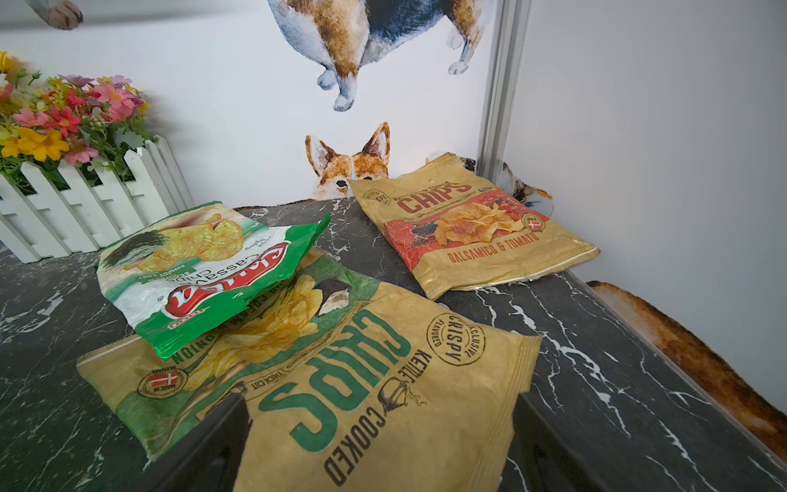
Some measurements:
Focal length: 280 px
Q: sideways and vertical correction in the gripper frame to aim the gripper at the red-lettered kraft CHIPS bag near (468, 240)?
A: 102 mm to the right, 51 mm down.
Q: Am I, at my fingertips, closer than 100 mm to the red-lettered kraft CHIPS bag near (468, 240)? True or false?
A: False.
